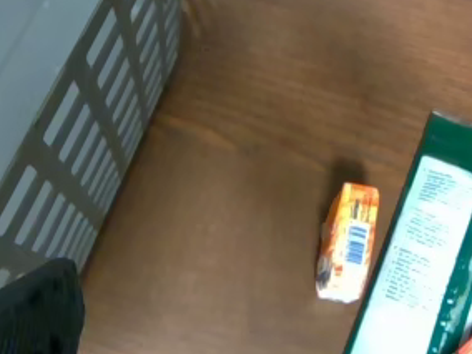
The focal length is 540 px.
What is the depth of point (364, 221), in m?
0.368
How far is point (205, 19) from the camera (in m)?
0.478
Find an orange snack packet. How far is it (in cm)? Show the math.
Pixel: (348, 231)
Endpoints: (339, 299), (355, 184)
Size in pixels = sqrt((355 - 339)**2 + (299 - 184)**2) = 116 px
Physical size ~ 7.7 cm
Depth = focal length * physical size / size in pixels = 540 * 7.7 / 116 = 35.8 cm
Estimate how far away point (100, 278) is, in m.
0.382
